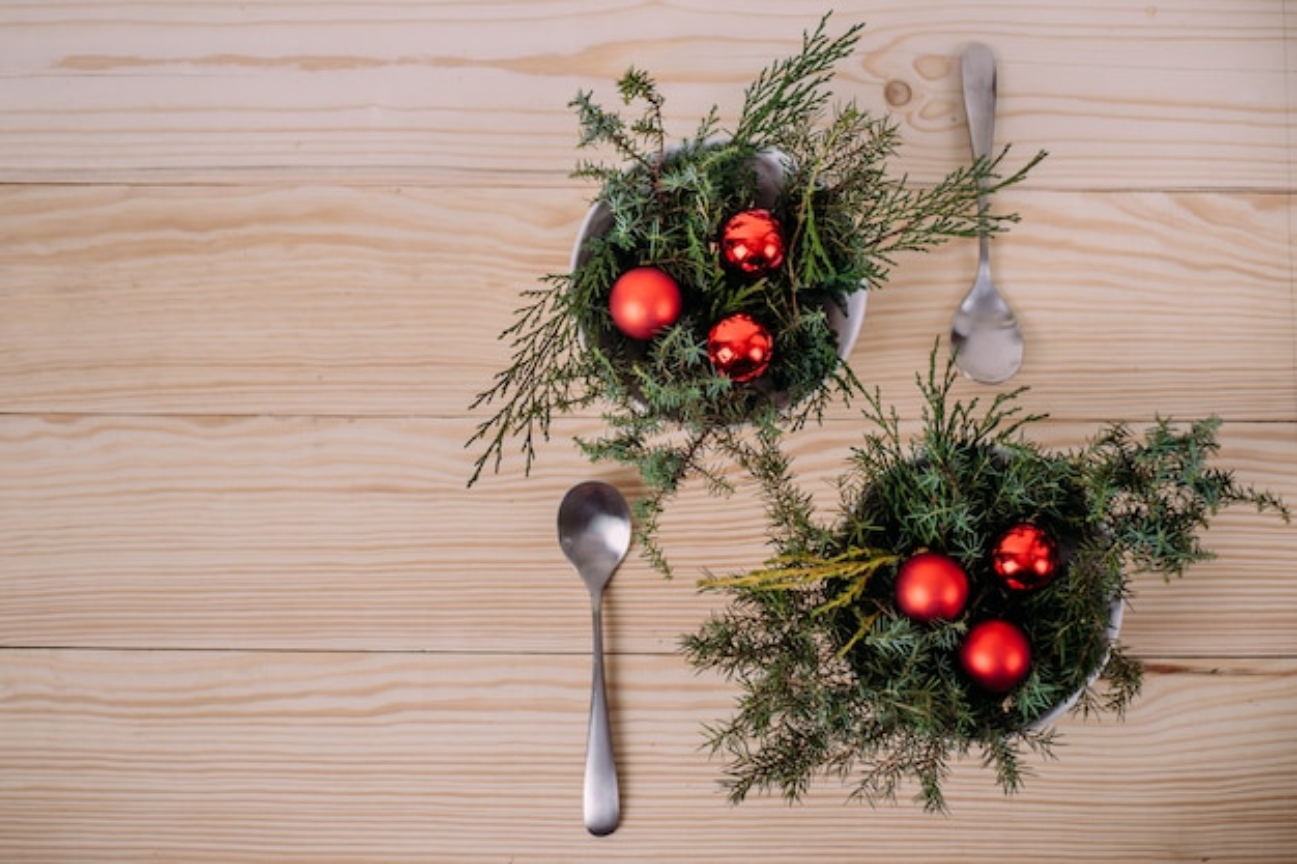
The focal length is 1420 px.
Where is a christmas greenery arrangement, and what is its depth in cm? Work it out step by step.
Position in the image: (949, 593)
Edges: (709, 734), (1215, 444)
Span in the image = sqrt((1215 - 709)^2 + (734 - 444)^2) = 583 px
Real span: about 26.3 cm
Depth = focal length * real span / span in the image = 1420 * 26.3 / 583 = 64.1 cm
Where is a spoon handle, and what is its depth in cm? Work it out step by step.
Position in the image: (599, 749)
Edges: (597, 595), (601, 836)
Span in the image = sqrt((601 - 597)^2 + (836 - 595)^2) = 241 px
Real span: about 12.4 cm
Depth = focal length * real span / span in the image = 1420 * 12.4 / 241 = 73.1 cm
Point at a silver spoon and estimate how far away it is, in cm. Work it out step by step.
Position in the image: (597, 568)
Edges: (593, 481), (601, 833)
Span in the image = sqrt((601 - 593)^2 + (833 - 481)^2) = 352 px
Real span: about 18.1 cm
Depth = focal length * real span / span in the image = 1420 * 18.1 / 352 = 73.0 cm
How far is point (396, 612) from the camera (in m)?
0.746
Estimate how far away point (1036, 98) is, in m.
0.745
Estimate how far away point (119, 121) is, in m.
0.758
